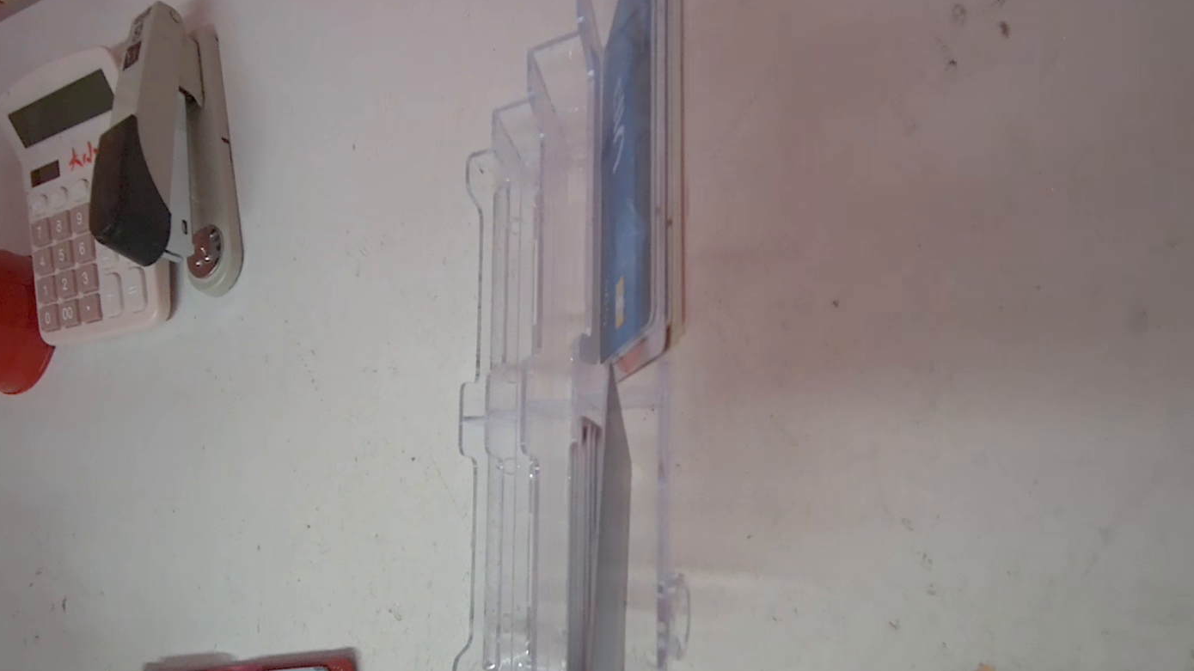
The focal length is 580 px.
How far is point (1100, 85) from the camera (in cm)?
18.0
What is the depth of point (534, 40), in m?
0.267
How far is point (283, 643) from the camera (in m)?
0.294
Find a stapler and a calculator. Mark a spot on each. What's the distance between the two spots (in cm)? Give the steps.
Stapler: at (161, 184), depth ≈ 29.9 cm
Calculator: at (103, 298), depth ≈ 34.7 cm
Difference in the image plane ≈ 8.3 cm
Depth difference = 34.7 - 29.9 = 4.8 cm
Straight-line distance = √(difference in the image plane² + depth difference²) = √(8.3² + 4.8²) = 9.6 cm
